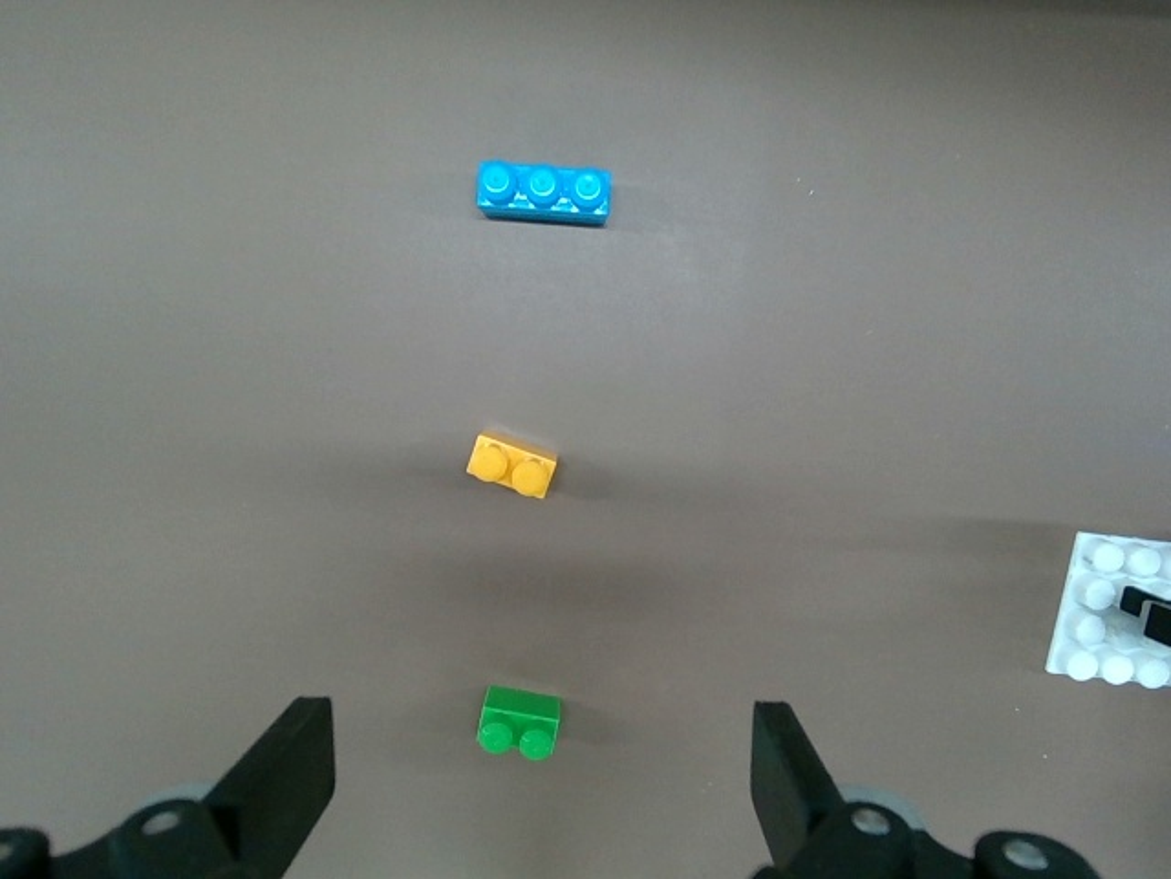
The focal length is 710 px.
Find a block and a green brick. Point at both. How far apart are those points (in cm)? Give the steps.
Block: at (542, 193), depth ≈ 49.9 cm
Green brick: at (518, 718), depth ≈ 56.8 cm
Gap across the image ≈ 39.7 cm
Depth gap = 56.8 - 49.9 = 6.9 cm
Total distance = √(gap across the image² + depth gap²) = √(39.7² + 6.9²) = 40.3 cm
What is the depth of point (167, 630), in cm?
58.7
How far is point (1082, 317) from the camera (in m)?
0.569
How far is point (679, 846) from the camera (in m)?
0.631
